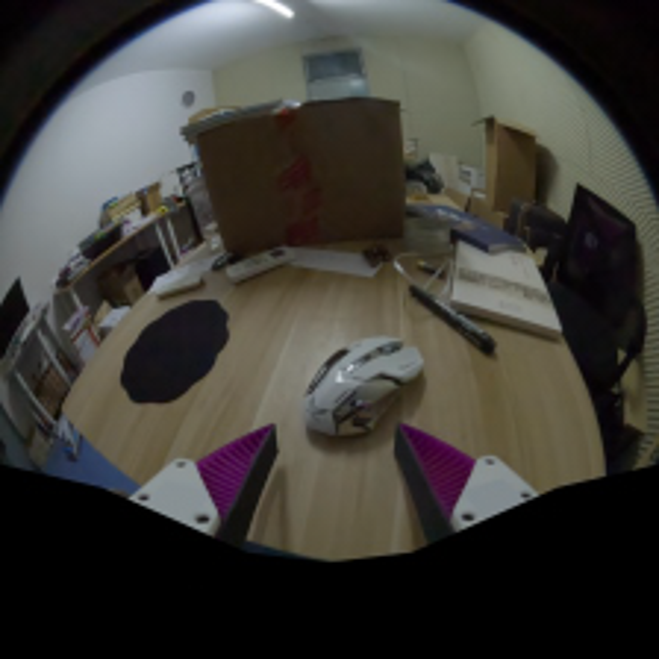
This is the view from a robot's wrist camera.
Operator: Is the spot at (428, 325) nearer the camera than the spot at (254, 122), or is it the reverse?
a) the spot at (254, 122)
b) the spot at (428, 325)
Robot: b
Operator: Estimate the true distance between the spot at (519, 345) and the spot at (425, 122).
a) 371.5cm
b) 753.4cm
Robot: a
Operator: Checking: how far is the spot at (519, 345) from my camera right now?
a) 11.7cm
b) 2.5cm
c) 25.2cm
d) 5.5cm
Robot: c
Operator: What's the 3D distance the spot at (428, 325) to the spot at (169, 428)?
a) 14.9cm
b) 32.5cm
Robot: b
Operator: The spot at (169, 428) nearer to the lens than the spot at (516, 254)?
a) No
b) Yes
Robot: b
Operator: Distance of the spot at (425, 122) from camera < 600cm?
a) No
b) Yes
Robot: b
